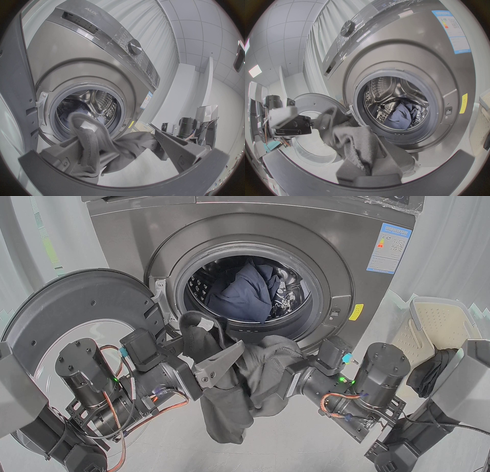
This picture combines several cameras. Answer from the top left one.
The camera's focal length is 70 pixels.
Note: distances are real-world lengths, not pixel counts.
I'd like to know the distance between point [86, 42] and point [170, 78].
249.8cm
I'd like the distance from the camera to point [148, 129].
94.7cm
Is the distance from the camera to point [146, 66] greater than the distance to point [101, 82]?
Yes
Point [176, 121] and point [86, 42]: which one is nearer to the camera?
Point [86, 42]
How far would I have to move to get from point [146, 66] to point [101, 82] in a straight line?
21.0cm
what depth is point [143, 39] at
80.3cm
Quick check: how far is point [176, 121] from point [143, 39]?
247.3cm
